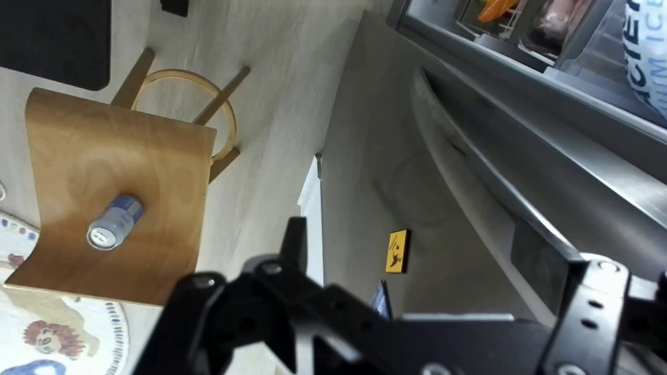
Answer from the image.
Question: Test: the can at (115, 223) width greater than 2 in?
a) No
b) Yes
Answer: b)

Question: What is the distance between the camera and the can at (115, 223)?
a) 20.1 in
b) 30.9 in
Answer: b)

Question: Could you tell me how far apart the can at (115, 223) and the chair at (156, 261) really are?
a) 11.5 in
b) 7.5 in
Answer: b)

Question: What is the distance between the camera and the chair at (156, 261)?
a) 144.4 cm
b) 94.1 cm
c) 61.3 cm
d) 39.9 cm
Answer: b)

